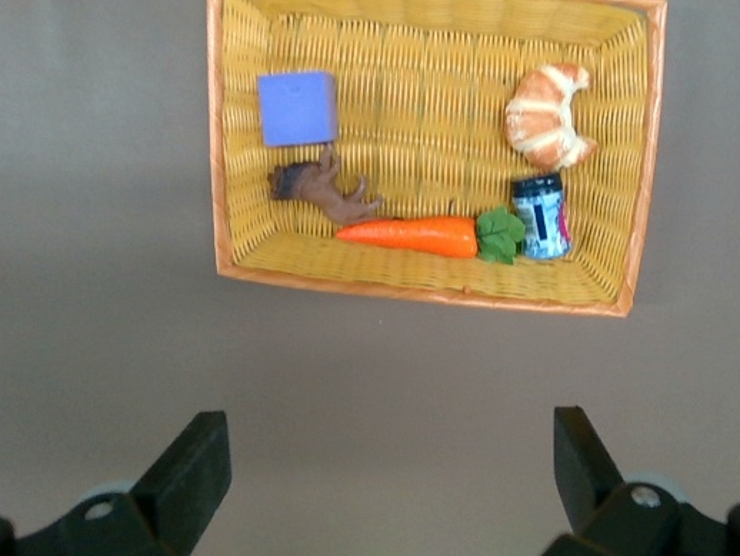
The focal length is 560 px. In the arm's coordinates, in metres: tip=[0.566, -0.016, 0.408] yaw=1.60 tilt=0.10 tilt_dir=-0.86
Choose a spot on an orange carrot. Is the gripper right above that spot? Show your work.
Orange carrot: pixel (447, 235)
Going straight down, the gripper lands at: (445, 203)
Error right in the picture: about 0.003 m
Error up in the picture: about -0.026 m
Picture right, in the arm's axes = (cos(yaw), sin(yaw)) = (cos(1.60), sin(1.60)) = (-0.029, 1.000)
Picture up, in the arm's axes = (-sin(yaw), cos(yaw)) = (-1.000, -0.029)
Move = error right * picture right + error up * picture up = 0.003 * (-0.029, 1.000) + (-0.026) * (-1.000, -0.029) = (0.026, 0.004) m
New position = tip + move = (0.566, -0.016) + (0.026, 0.004) = (0.592, -0.012) m
Length of the move = sqrt(0.026^2 + 0.004^2) = 0.026 m
Lined up (within 0.02 m)? 0.026 >= 0.02, so no
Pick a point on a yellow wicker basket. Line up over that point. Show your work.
Yellow wicker basket: pixel (429, 55)
Going straight down, the gripper lands at: (445, 203)
Error right in the picture: about -0.014 m
Error up in the picture: about 0.146 m
Picture right, in the arm's axes = (cos(yaw), sin(yaw)) = (cos(1.60), sin(1.60)) = (-0.029, 1.000)
Picture up, in the arm's axes = (-sin(yaw), cos(yaw)) = (-1.000, -0.029)
Move = error right * picture right + error up * picture up = -0.014 * (-0.029, 1.000) + 0.146 * (-1.000, -0.029) = (-0.146, -0.018) m
New position = tip + move = (0.566, -0.016) + (-0.146, -0.018) = (0.420, -0.034) m
Length of the move = sqrt((-0.146)^2 + (-0.018)^2) = 0.147 m
Lined up before the move (within 0.02 m)? 0.147 >= 0.02, so no
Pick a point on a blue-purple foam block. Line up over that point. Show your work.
Blue-purple foam block: pixel (295, 99)
Going straight down, the gripper lands at: (445, 203)
Error right in the picture: about -0.130 m
Error up in the picture: about 0.104 m
Picture right, in the arm's axes = (cos(yaw), sin(yaw)) = (cos(1.60), sin(1.60)) = (-0.029, 1.000)
Picture up, in the arm's axes = (-sin(yaw), cos(yaw)) = (-1.000, -0.029)
Move = error right * picture right + error up * picture up = -0.130 * (-0.029, 1.000) + 0.104 * (-1.000, -0.029) = (-0.100, -0.133) m
New position = tip + move = (0.566, -0.016) + (-0.100, -0.133) = (0.466, -0.149) m
Length of the move = sqrt((-0.100)^2 + (-0.133)^2) = 0.166 m
Lined up before the move (within 0.02 m)? 0.166 >= 0.02, so no
